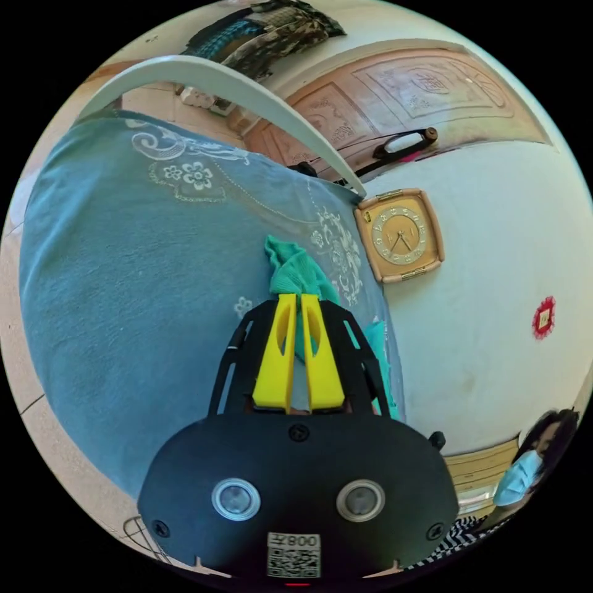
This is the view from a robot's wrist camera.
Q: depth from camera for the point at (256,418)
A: ~51 millimetres
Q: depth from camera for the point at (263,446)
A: ~43 millimetres
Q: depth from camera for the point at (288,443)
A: ~44 millimetres
